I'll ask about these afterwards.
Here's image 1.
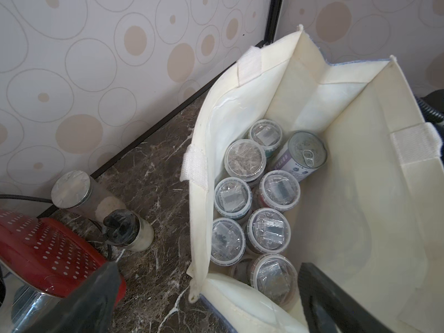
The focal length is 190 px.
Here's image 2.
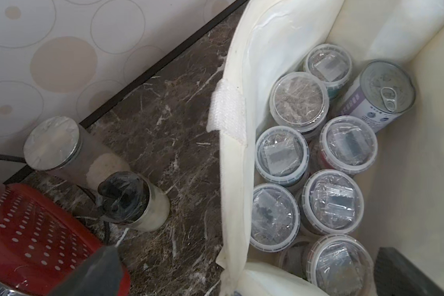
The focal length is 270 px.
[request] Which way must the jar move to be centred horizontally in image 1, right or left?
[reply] right
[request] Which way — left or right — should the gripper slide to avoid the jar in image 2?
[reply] right
